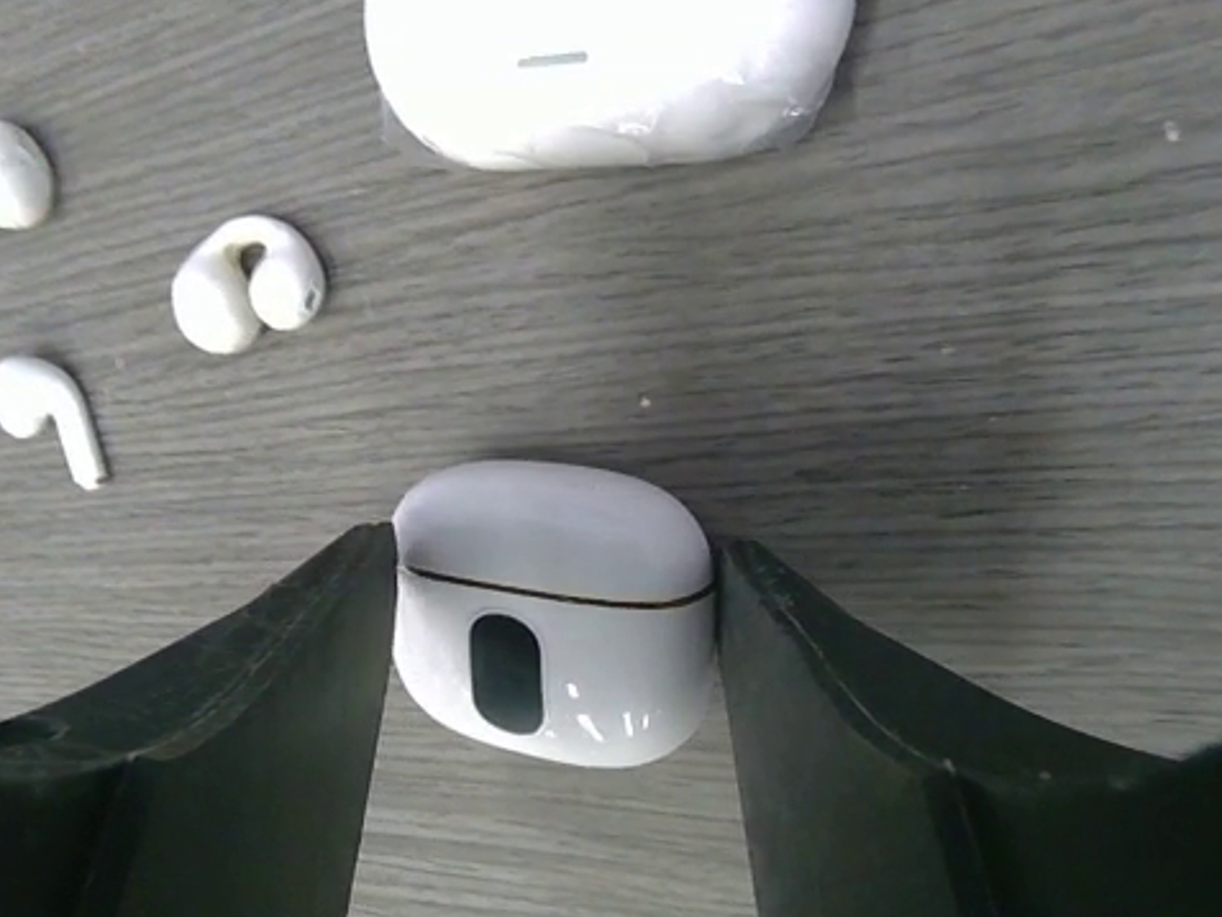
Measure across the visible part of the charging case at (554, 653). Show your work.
Actual size ≈ 4.4 cm
Edge pixels: (554, 464), (554, 762)
Apparent size = 762 - 464 = 298 px
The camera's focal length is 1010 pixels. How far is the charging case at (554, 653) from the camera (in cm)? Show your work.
Distance from the camera = focal length * actual size / apparent size = 1010 * 4.4 / 298 = 14.9 cm
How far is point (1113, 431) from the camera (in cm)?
12.5
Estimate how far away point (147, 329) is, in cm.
19.8
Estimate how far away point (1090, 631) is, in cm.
13.0
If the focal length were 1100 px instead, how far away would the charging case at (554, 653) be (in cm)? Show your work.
Distance from the camera = focal length * actual size / apparent size = 1100 * 4.4 / 298 = 16.2 cm
